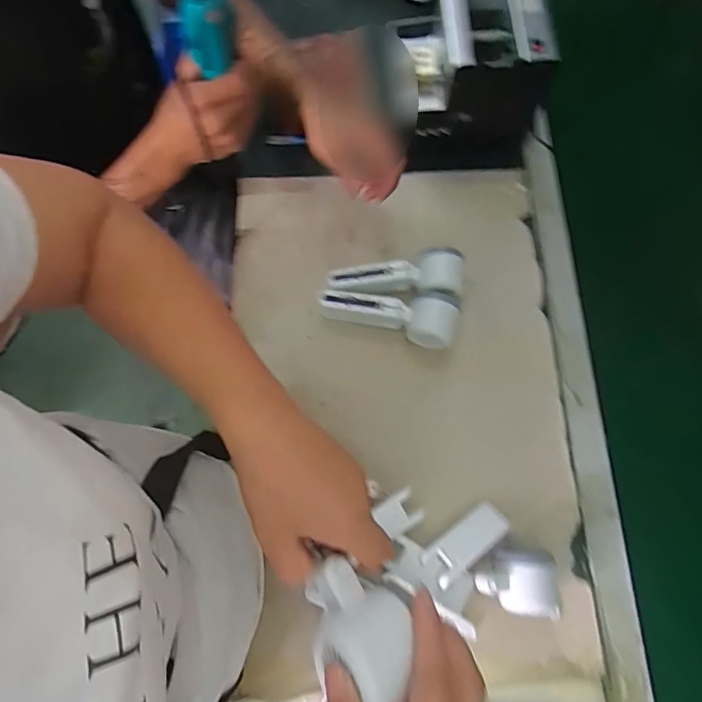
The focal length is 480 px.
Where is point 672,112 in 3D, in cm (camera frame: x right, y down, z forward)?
(53.9, -40.0, 80.0)

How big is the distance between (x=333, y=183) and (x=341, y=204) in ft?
0.137

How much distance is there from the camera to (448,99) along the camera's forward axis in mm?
585

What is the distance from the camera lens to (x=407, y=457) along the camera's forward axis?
552mm

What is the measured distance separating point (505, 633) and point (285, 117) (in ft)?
2.217

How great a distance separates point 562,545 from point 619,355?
0.350 meters

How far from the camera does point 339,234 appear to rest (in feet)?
2.009

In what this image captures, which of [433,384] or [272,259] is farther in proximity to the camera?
[272,259]

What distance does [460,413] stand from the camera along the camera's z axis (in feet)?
1.861

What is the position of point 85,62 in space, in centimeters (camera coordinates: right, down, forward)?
(-32.3, -35.1, 58.0)

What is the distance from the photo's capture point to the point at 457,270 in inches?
22.87

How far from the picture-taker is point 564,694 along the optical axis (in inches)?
18.44

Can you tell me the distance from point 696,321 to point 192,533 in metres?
0.707

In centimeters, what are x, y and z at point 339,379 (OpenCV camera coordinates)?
(-1.3, 3.4, 57.2)

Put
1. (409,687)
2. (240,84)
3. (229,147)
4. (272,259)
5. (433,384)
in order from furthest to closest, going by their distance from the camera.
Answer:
1. (272,259)
2. (433,384)
3. (229,147)
4. (240,84)
5. (409,687)

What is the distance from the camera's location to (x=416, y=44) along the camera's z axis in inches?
25.09

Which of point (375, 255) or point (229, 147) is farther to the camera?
point (375, 255)

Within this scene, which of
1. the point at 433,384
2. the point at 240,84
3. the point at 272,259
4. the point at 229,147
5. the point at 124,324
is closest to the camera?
the point at 124,324

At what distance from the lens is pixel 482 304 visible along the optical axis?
602 millimetres

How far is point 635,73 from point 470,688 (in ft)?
3.128

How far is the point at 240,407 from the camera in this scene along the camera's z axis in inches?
11.10

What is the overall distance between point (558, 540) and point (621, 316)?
14.87 inches

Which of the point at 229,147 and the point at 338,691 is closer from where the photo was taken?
the point at 338,691
